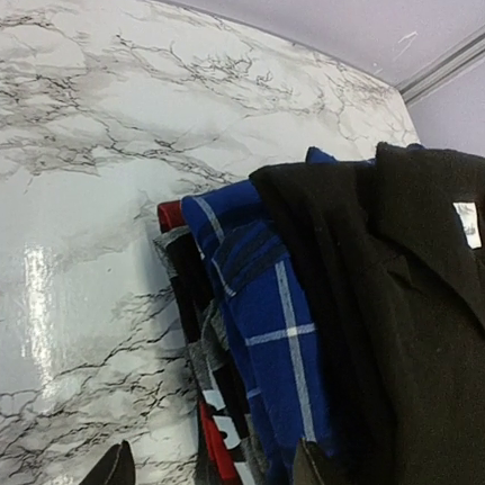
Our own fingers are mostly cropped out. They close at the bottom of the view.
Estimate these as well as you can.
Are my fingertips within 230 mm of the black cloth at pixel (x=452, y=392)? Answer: yes
